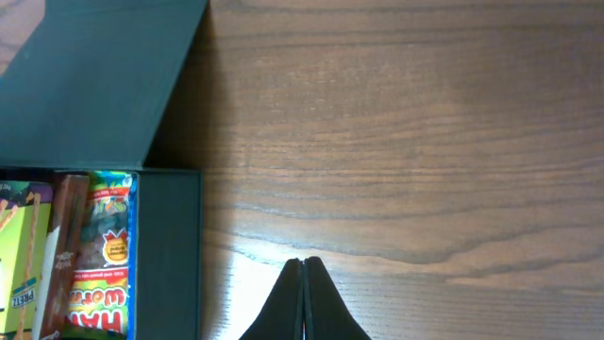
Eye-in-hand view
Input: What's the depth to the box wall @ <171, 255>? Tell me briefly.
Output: 24.5 centimetres or so.
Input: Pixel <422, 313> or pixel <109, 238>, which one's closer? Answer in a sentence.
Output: Pixel <422, 313> is nearer.
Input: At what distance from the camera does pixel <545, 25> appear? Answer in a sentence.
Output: The depth is 22.6 centimetres.
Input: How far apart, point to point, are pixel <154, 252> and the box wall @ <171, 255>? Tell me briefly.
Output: 1.9 centimetres or so.
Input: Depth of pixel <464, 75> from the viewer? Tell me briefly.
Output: 23.8 centimetres, roughly.
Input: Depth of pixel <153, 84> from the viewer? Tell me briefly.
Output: 24.4 centimetres, roughly.
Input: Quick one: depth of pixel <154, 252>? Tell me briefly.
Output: 22.7 centimetres or so.
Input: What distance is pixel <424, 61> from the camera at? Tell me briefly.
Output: 24.5 centimetres.
